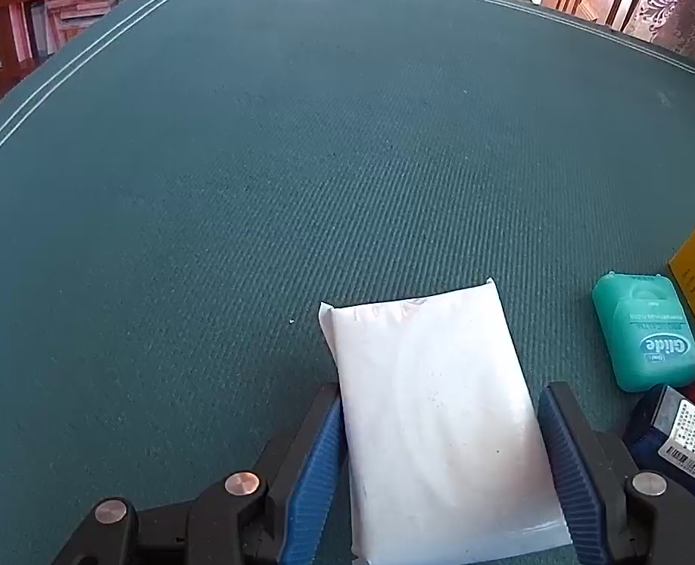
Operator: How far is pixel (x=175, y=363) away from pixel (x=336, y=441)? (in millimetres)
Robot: About 74 mm
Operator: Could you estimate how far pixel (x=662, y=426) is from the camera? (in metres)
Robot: About 0.121 m
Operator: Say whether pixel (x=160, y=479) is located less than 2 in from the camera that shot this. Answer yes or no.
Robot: No
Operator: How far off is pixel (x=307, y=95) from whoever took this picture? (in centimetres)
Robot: About 25.0 cm
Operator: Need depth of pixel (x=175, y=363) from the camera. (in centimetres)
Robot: About 15.3 cm
